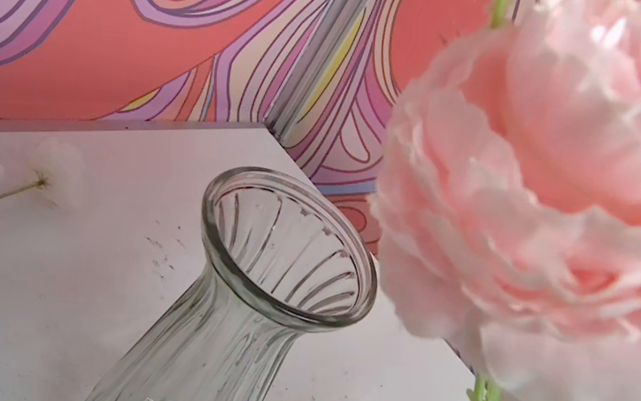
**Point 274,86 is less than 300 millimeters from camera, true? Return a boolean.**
false

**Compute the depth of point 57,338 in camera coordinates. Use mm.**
380 millimeters

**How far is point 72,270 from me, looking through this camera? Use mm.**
429 millimeters

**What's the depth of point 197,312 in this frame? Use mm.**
255 millimeters

